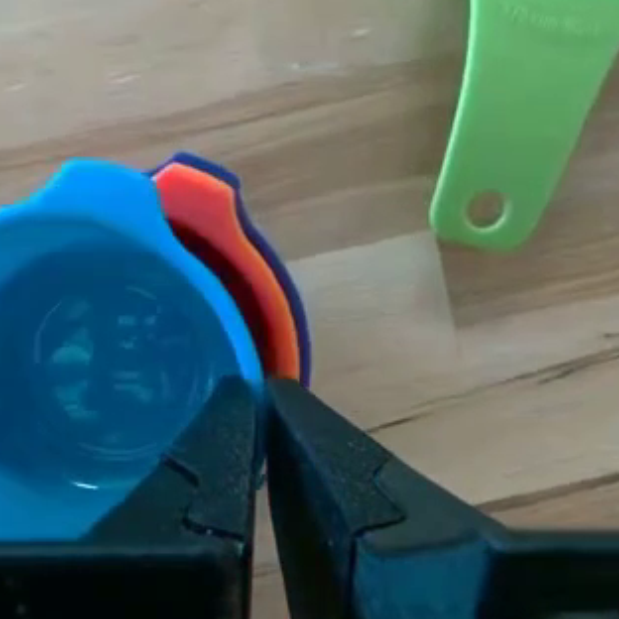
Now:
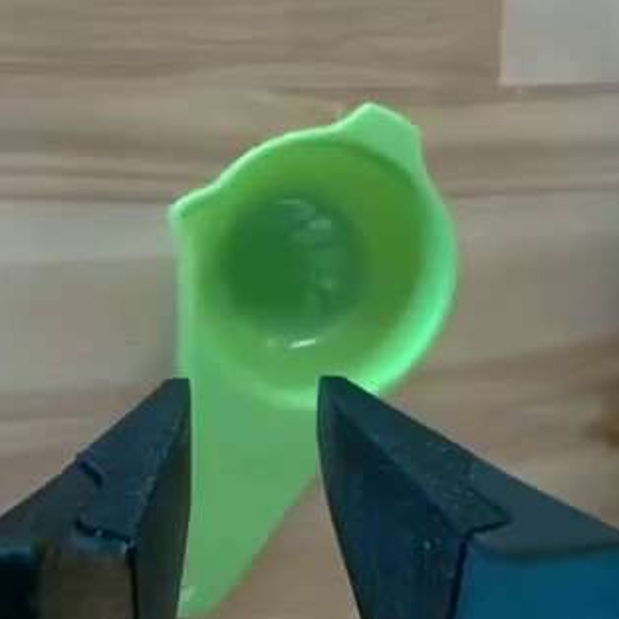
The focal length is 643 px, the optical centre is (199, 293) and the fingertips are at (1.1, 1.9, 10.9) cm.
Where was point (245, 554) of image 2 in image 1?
[561, 153]
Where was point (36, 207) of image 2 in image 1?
out of view
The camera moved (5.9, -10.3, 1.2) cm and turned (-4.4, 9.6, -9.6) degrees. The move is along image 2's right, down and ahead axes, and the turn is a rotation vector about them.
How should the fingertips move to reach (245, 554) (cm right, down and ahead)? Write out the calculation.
Match in image 1: (561, 153)
Lens distortion: small
Corrected for the turn = (561, 153) rotated by (4.4, -9.6, 9.6) degrees = (455, 164)
Disparity in y = 164 - 554 = -390 px
Pixels from centre = 164 - 293 = -129 px
Depth = (focal length · move down - pixels from centre · move ahead) / disparity = (643 · (-10.3) - (-129) · 1.2) / (-390) = (-6622.9 - (-154.8)) / (-390) = -6468.1 / (-390) = 16.6 cm
Right of the camera = (x - centre x) · depth / focal length = (245 - 199) · 16.6 / 643 = 1.2 cm
Down from the camera = (y - centre y) · depth / focal length = (554 - 293) · 16.6 / 643 = 6.7 cm
From the fingertips = (right, down, depth) - fingertips = (1.2, 6.7, 16.6) - (1.1, 1.9, 10.9) = (0.1, 4.8, 5.7) cm
Would the fingertips close on that exact spot? no
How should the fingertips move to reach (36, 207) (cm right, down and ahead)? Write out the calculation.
Match in image 1: out of view, so can't triangulate
Depth by eye ≈ 17.4 cm
Right of the camera = (x - centre x) · depth / focal length = (36 - 199) · 17.4 / 643 = -4.4 cm
Down from the camera = (y - centre y) · depth / focal length = (207 - 293) · 17.4 / 643 = -2.3 cm
From the fingertips = (right, down, depth) - fingertips = (-4.4, -2.3, 17.4) - (1.1, 1.9, 10.9) = (-5.5, -4.2, 6.5) cm
Would the fingertips close on that exact spot? no
